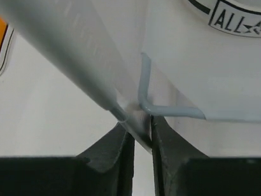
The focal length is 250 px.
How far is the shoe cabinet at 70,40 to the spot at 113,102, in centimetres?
about 2.9 cm

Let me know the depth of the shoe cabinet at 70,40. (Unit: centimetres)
about 6.0 cm

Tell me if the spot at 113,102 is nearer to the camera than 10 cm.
yep

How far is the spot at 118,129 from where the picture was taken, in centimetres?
about 11.0 cm

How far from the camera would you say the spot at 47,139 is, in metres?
about 0.456 m

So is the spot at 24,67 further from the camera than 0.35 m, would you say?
yep

